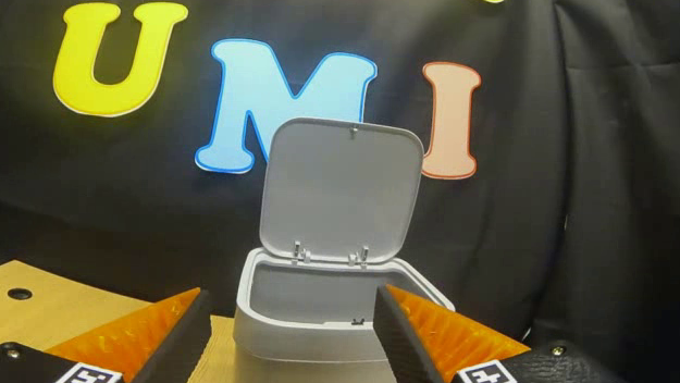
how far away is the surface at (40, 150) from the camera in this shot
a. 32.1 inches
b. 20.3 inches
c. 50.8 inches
b. 20.3 inches
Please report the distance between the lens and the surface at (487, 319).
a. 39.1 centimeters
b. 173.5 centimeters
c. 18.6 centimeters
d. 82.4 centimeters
d. 82.4 centimeters
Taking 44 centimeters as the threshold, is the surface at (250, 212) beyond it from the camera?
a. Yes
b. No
a. Yes
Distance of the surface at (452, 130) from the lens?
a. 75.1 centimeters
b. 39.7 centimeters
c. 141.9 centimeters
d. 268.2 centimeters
a. 75.1 centimeters
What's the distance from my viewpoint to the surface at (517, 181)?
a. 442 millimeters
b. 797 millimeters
b. 797 millimeters
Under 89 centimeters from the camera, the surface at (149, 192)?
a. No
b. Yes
b. Yes
